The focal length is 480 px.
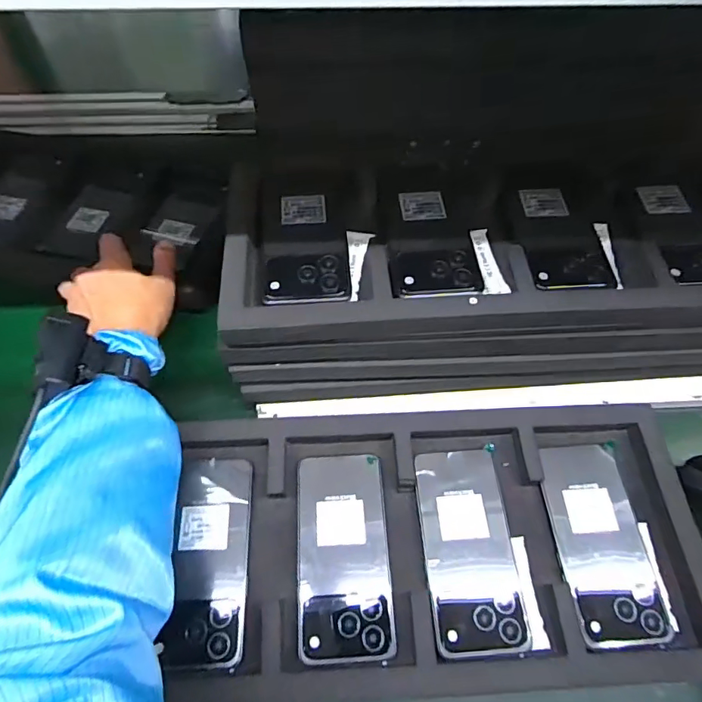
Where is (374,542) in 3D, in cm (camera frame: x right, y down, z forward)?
(1.9, 16.1, 40.9)

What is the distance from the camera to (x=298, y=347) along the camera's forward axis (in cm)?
40.2

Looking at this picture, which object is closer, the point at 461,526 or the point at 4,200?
the point at 461,526

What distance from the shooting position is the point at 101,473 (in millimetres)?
328

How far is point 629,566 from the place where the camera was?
39.6cm

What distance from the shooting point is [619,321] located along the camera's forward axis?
38.9 centimetres

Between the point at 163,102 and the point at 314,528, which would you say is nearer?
the point at 314,528

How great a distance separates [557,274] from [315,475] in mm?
273

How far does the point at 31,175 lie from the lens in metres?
0.614

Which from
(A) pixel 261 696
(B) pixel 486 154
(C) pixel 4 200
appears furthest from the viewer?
(C) pixel 4 200

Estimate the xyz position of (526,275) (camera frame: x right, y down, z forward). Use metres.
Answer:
(0.143, -0.061, 0.394)

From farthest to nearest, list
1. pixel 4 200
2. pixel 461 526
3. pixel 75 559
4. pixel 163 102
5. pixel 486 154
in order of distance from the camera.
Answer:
pixel 163 102 → pixel 4 200 → pixel 486 154 → pixel 461 526 → pixel 75 559

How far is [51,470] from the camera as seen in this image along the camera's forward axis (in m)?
0.316

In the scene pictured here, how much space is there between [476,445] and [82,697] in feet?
1.109

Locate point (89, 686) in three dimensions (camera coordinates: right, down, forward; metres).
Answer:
(-0.127, 0.164, 0.236)

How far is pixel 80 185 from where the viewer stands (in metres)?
0.607

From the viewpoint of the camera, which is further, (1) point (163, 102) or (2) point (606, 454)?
(1) point (163, 102)

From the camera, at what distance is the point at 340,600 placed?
384 millimetres

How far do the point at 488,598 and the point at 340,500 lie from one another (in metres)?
0.141

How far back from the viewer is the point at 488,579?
0.395m

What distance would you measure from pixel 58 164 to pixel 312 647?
2.078 ft

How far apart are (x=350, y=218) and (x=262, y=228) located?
0.265 ft

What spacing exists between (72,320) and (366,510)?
0.940 feet
